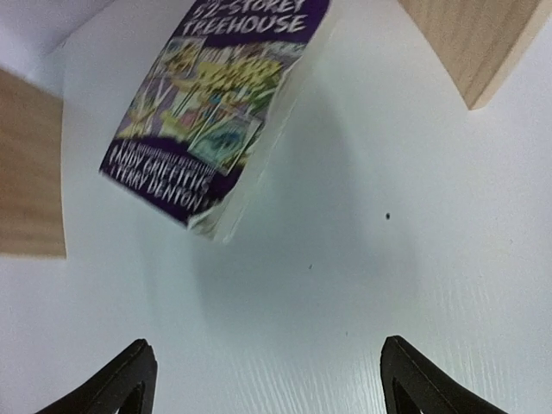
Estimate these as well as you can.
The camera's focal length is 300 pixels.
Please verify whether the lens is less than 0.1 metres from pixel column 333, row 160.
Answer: nope
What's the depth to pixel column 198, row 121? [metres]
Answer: approx. 0.195 metres
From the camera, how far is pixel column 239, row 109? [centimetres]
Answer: approx. 18.7 centimetres
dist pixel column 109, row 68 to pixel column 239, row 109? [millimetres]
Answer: approx. 203 millimetres
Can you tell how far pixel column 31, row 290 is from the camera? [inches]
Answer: approx. 10.3 inches
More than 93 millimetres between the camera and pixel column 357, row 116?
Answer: yep
